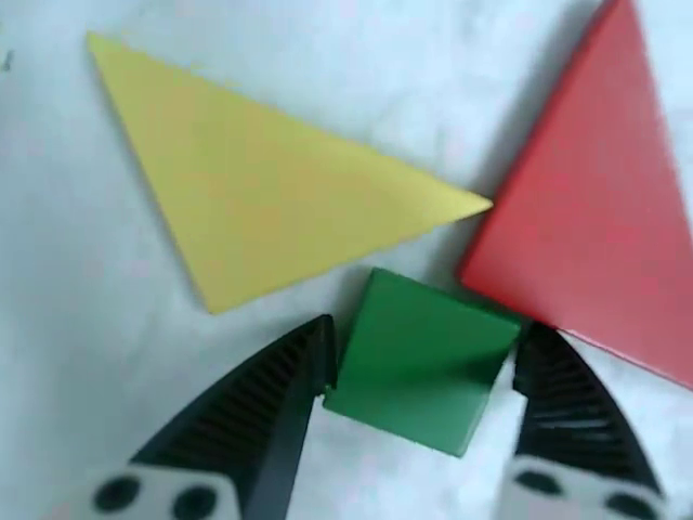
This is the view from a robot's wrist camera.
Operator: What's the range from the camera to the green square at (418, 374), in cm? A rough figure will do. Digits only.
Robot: 12
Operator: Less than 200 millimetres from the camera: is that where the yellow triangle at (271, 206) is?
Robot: yes
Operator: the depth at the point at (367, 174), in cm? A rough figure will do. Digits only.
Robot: 12
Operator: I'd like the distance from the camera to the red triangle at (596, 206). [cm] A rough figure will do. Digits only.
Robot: 11
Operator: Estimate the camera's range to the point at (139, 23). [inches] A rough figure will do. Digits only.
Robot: 5
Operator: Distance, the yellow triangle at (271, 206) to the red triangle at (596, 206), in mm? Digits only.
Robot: 76
